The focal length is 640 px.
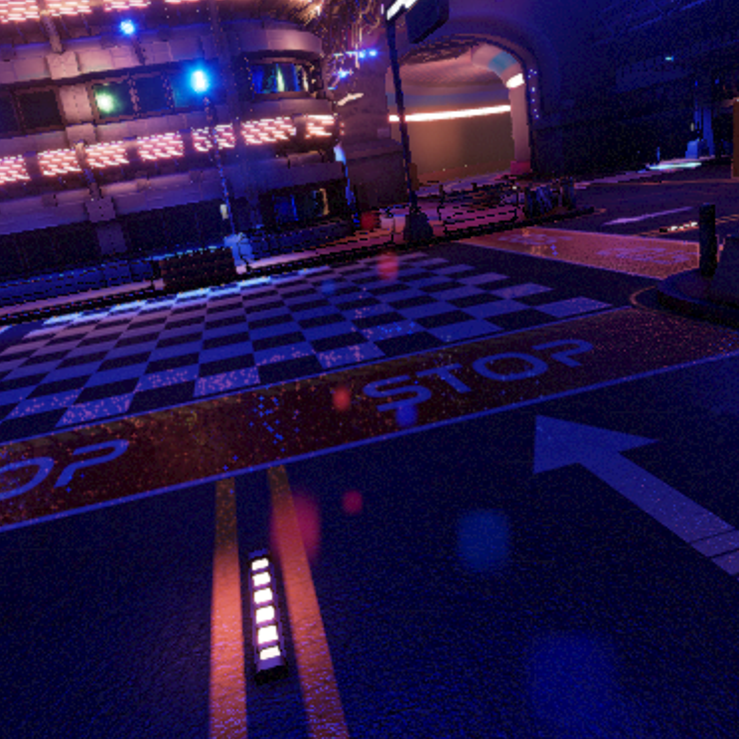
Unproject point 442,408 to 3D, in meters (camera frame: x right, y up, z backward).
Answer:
(0.78, -0.40, -6.88)

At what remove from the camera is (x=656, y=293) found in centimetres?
1008

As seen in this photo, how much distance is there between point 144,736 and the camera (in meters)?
3.29

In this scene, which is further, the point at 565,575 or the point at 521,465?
the point at 521,465

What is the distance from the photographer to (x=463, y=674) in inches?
132

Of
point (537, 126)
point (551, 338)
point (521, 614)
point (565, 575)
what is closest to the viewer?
point (521, 614)

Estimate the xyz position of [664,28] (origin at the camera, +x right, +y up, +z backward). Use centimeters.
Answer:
(1897, 2196, -4016)

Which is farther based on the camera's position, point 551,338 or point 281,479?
point 551,338

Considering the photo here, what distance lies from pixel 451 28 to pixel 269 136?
31.0 metres

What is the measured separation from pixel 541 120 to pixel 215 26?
3485 cm

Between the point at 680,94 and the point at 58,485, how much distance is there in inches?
1778

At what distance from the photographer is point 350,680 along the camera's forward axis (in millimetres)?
3432

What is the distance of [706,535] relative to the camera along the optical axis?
13.5 feet

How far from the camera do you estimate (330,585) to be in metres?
4.24

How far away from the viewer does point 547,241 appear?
17.2m

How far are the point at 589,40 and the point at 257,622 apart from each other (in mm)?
51767

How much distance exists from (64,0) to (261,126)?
697 cm

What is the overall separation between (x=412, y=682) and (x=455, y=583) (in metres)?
0.82

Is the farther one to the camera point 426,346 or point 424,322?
point 424,322

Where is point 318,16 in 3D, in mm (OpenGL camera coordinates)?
(-2033, 14185, -24872)

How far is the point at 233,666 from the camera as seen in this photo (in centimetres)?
366

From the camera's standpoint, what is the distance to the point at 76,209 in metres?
21.7

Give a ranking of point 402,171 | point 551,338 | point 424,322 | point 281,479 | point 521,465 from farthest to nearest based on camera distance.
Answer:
1. point 402,171
2. point 424,322
3. point 551,338
4. point 281,479
5. point 521,465
